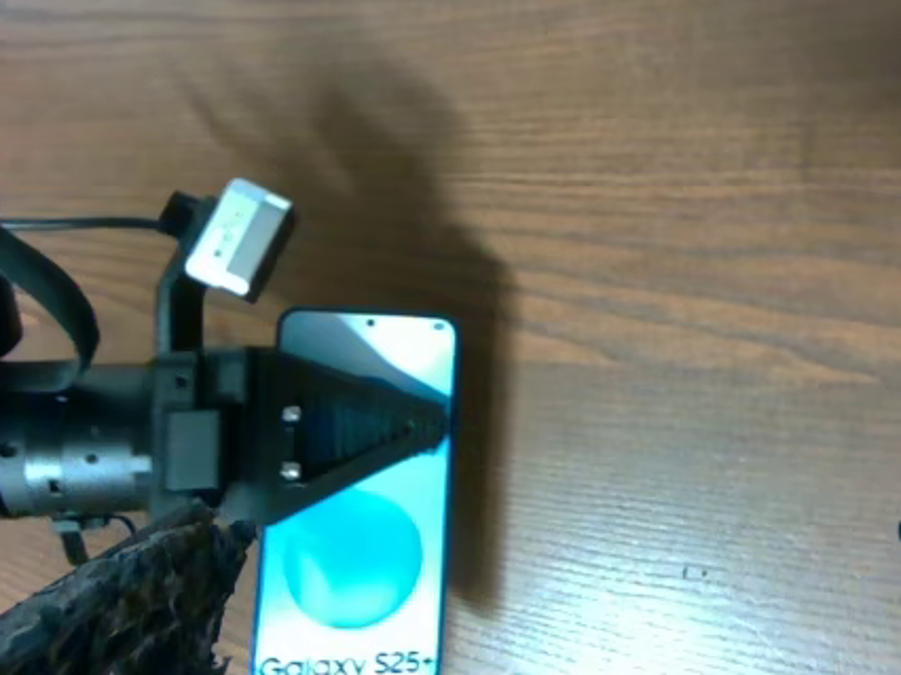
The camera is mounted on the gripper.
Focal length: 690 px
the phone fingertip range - 22 centimeters
